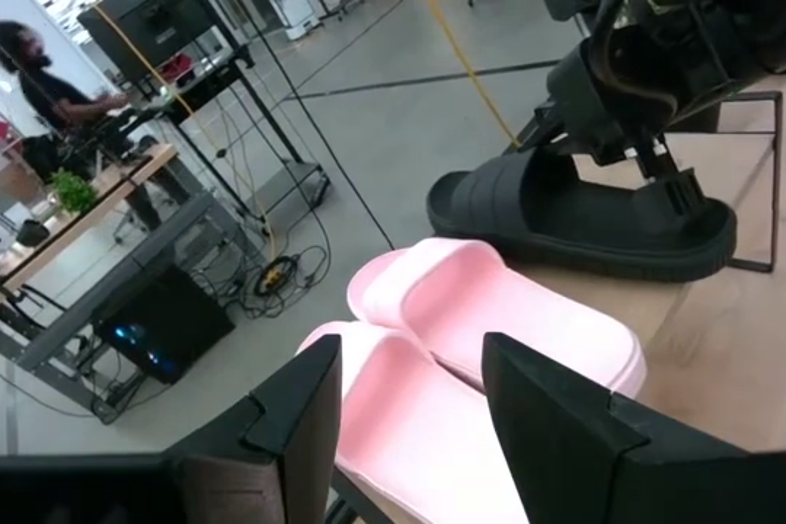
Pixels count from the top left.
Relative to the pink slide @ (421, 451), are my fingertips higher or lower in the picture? In the picture, the fingertips appear higher than the pink slide @ (421, 451).
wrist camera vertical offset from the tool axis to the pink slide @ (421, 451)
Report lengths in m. Looks like 0.149 meters down.
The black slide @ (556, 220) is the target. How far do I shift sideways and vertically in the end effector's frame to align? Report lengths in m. Go 0.133 meters right and 0.033 meters down.
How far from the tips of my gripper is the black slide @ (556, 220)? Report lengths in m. Approximately 0.283 meters.
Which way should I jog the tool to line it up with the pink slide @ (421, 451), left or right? Looks like right.
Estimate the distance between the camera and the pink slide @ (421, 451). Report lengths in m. Its depth is about 0.288 meters.
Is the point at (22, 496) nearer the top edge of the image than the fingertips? No.
